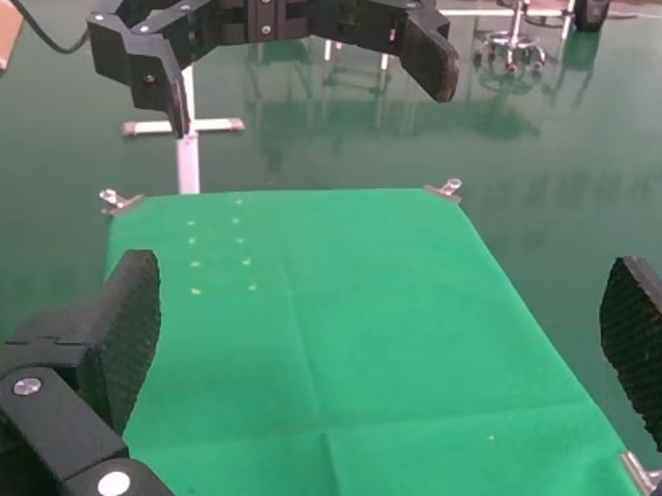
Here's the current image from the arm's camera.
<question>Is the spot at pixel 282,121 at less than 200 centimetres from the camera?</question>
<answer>Nope.</answer>
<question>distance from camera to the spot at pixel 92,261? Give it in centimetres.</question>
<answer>It's about 212.2 centimetres away.</answer>
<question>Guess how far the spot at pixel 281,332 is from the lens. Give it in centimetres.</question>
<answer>About 94.9 centimetres from the camera.</answer>
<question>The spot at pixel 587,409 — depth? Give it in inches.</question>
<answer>Its depth is about 33.1 inches.</answer>
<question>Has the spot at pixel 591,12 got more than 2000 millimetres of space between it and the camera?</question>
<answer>Yep.</answer>
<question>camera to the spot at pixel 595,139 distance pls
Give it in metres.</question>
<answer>It's roughly 3.078 metres from the lens.</answer>
